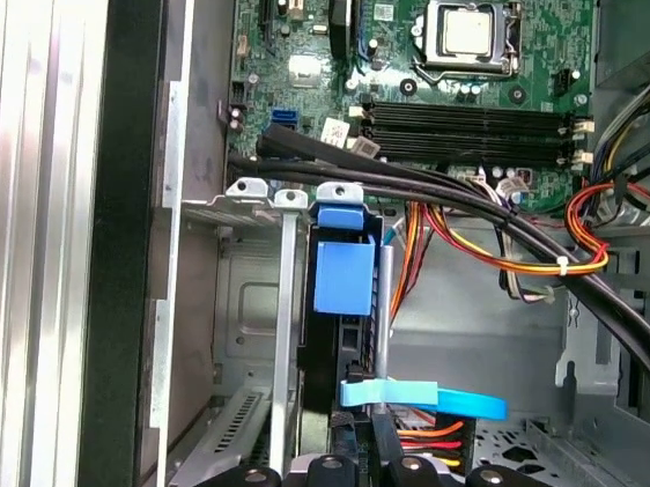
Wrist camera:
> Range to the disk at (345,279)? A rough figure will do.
Somewhere near 17 cm.
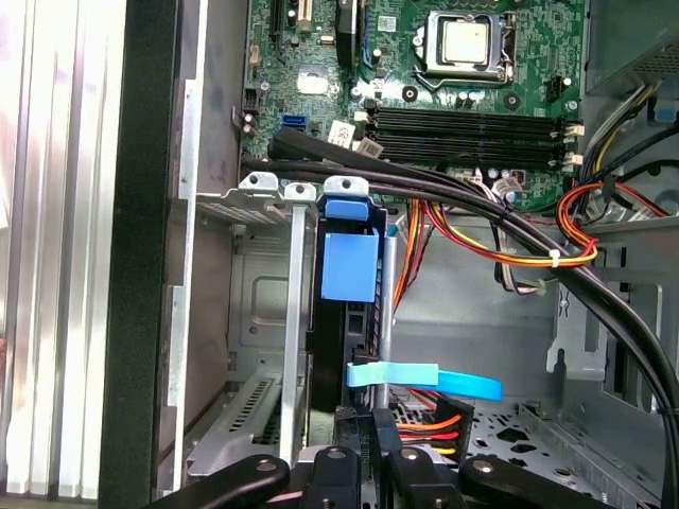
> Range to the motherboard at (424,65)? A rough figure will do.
Somewhere near 30 cm.
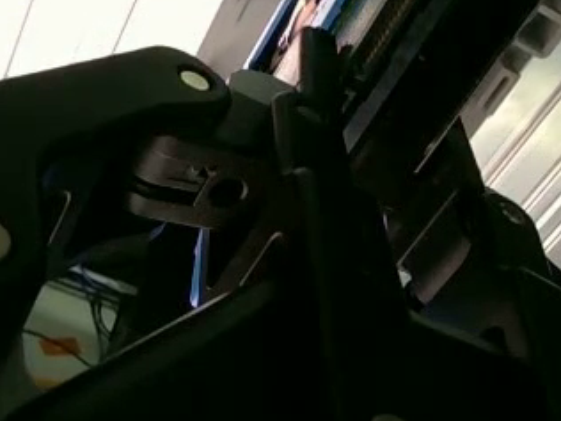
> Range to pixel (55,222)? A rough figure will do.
Somewhere near 10 cm.
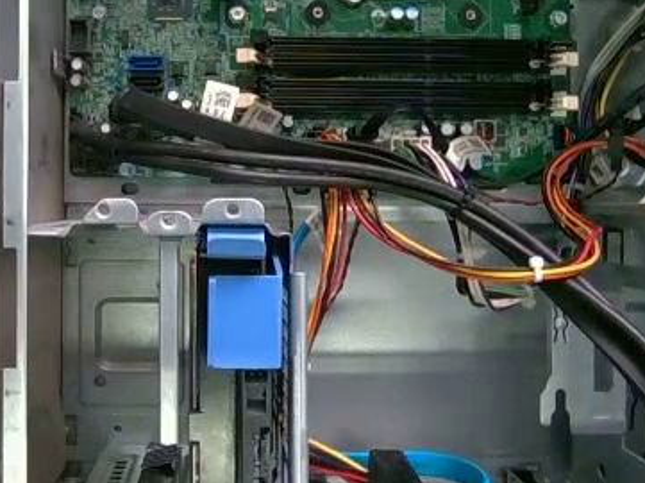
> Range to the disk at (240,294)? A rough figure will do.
Somewhere near 20 cm.
